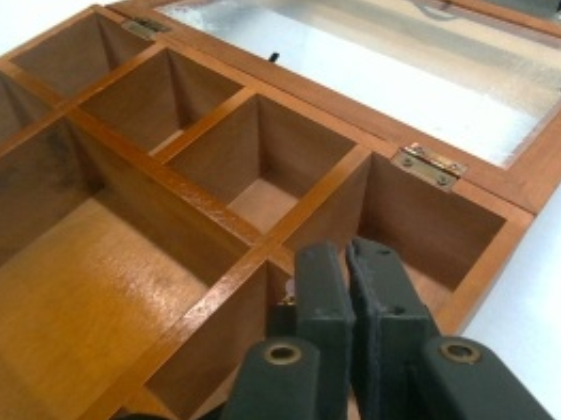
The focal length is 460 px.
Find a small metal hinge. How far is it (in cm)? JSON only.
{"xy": [440, 171], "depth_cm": 17.7}
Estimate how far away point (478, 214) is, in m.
0.168
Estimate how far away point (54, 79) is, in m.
0.261
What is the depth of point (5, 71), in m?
0.231
